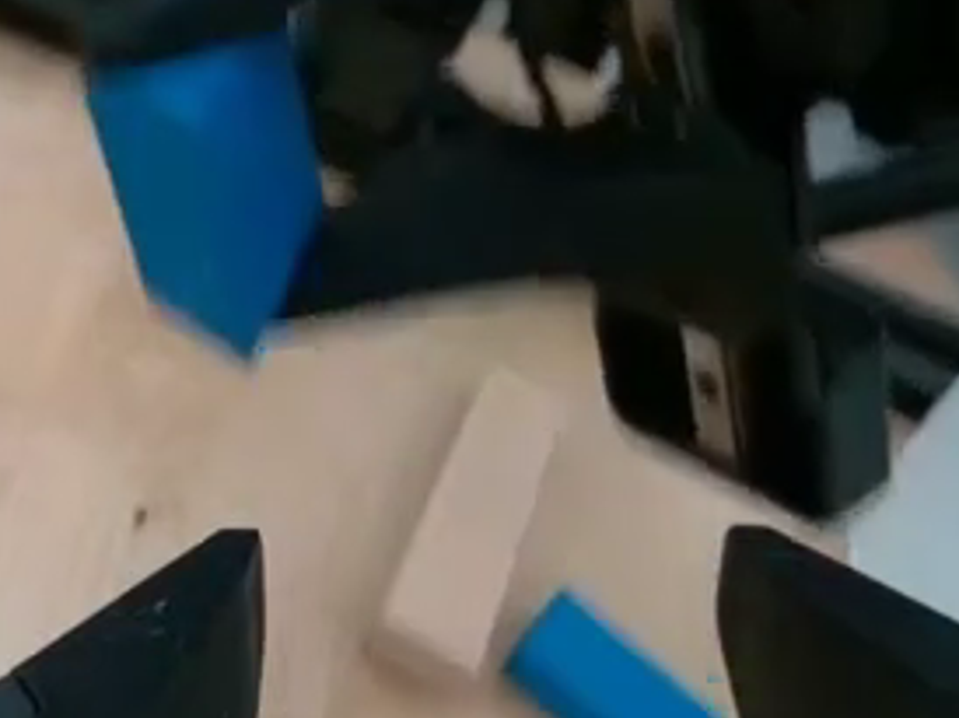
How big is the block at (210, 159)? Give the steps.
True span: about 3.3 cm
Edge pixels: (186, 55), (255, 345)
Apparent span = sqrt((255 - 186)^2 + (345 - 55)^2) = 298 px
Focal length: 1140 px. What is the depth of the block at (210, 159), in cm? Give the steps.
Depth = focal length * true span / apparent span = 1140 * 3.3 / 298 = 12.6 cm
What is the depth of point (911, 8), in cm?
14.5
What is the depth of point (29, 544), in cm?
27.9
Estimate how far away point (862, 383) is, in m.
0.172
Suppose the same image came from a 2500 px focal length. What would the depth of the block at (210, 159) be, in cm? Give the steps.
Depth = focal length * true span / apparent span = 2500 * 3.3 / 298 = 27.7 cm
